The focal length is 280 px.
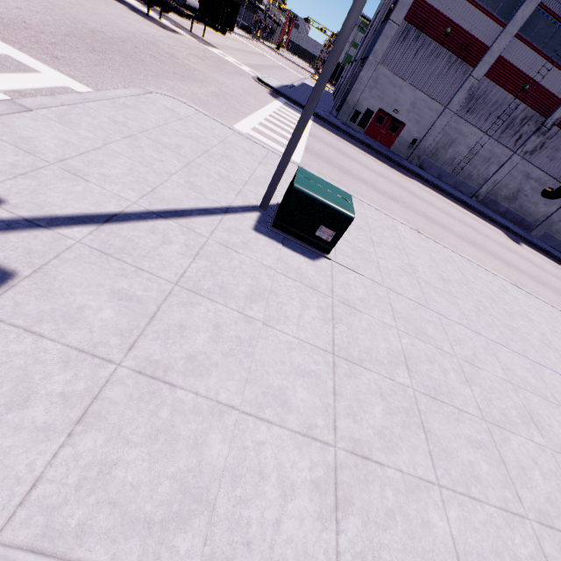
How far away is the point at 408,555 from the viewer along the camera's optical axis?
8.59 ft

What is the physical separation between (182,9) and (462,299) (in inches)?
1043

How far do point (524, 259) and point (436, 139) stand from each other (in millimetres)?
13992

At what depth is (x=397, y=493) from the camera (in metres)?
2.99

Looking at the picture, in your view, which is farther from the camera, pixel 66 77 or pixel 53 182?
pixel 66 77

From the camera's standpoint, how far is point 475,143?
2595 cm

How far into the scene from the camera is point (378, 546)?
8.38 feet

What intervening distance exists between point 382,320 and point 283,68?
5220 cm

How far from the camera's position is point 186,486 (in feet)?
7.34

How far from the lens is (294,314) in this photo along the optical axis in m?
4.27

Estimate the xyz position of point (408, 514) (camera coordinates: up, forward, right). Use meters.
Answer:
(-2.41, 2.88, 1.31)

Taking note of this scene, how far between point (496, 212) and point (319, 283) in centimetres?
3342

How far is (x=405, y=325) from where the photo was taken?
216 inches

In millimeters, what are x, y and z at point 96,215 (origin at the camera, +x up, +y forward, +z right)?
(903, 3879, -2539)

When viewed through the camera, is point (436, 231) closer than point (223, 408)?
No

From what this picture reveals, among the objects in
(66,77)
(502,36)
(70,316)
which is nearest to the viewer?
(70,316)

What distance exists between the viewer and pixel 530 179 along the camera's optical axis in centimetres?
2711

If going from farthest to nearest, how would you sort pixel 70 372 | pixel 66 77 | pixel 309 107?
pixel 66 77, pixel 309 107, pixel 70 372

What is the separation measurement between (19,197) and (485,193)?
3519 centimetres

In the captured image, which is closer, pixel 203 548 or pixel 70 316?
pixel 203 548

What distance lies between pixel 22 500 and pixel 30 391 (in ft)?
2.46

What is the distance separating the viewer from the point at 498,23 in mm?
21172

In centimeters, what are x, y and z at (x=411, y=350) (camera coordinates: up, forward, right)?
(-124, 498, 233)
